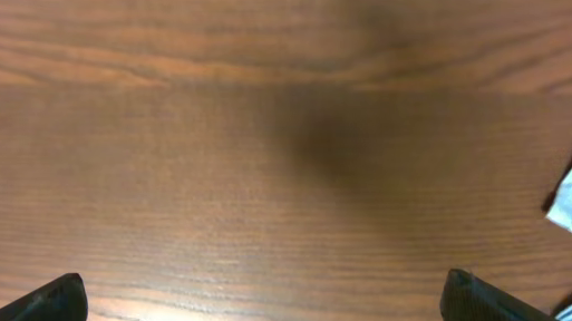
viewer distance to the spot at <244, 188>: 0.26 meters
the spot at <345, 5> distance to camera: 0.30 meters
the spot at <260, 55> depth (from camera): 0.28 meters
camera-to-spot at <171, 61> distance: 0.28 meters
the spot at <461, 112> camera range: 0.28 meters
